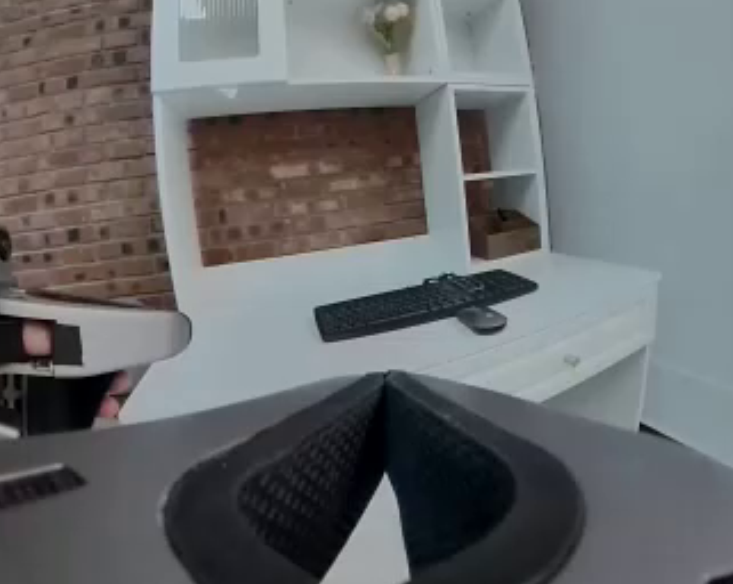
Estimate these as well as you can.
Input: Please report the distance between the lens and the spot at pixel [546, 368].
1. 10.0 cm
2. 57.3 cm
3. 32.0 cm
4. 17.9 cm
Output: 2
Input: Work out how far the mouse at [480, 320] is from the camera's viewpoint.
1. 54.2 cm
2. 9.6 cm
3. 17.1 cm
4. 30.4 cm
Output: 1
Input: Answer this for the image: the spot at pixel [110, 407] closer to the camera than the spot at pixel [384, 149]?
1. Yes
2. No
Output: 1
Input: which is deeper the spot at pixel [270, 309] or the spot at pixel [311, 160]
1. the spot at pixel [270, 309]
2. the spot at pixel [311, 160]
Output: 2
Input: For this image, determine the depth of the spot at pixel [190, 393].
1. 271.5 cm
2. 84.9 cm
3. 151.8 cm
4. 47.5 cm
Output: 4
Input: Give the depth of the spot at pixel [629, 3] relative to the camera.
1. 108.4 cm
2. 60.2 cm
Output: 2
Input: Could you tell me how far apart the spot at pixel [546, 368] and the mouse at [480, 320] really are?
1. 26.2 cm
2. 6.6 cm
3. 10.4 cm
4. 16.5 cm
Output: 4
